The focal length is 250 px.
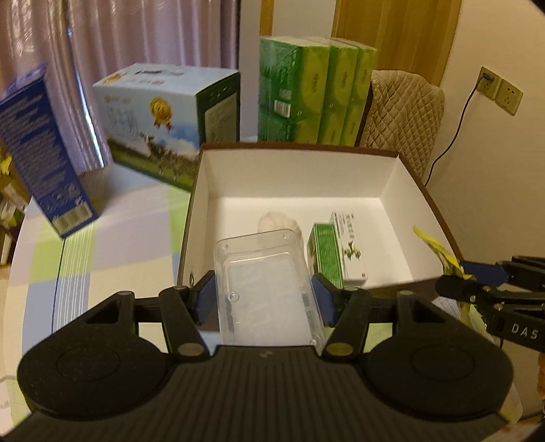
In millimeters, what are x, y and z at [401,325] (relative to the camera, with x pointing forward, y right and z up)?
(66, 42, -34)

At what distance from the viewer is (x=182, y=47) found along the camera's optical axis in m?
1.008

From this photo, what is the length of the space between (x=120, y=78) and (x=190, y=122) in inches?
8.08

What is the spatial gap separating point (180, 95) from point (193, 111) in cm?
3.1

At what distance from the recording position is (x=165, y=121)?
1.176 feet

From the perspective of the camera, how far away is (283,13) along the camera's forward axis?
0.615 meters

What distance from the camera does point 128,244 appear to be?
37.5 cm

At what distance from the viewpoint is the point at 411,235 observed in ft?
1.236

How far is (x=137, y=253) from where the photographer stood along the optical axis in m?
0.366

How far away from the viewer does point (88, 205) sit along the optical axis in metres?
0.372

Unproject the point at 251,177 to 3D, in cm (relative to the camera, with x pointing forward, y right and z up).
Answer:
(42.5, -2.4, 6.5)

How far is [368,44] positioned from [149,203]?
63.1 centimetres

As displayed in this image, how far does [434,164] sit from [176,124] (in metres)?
0.913

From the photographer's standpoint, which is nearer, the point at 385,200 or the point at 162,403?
the point at 162,403

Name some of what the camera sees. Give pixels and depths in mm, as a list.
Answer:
- tablecloth (102, 245): 368 mm
- open box (391, 176): 436 mm
- tissue packs (313, 91): 384 mm

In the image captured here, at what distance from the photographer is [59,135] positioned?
0.265m

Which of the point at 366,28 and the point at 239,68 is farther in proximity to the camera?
the point at 239,68

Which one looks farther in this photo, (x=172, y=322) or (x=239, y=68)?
(x=239, y=68)
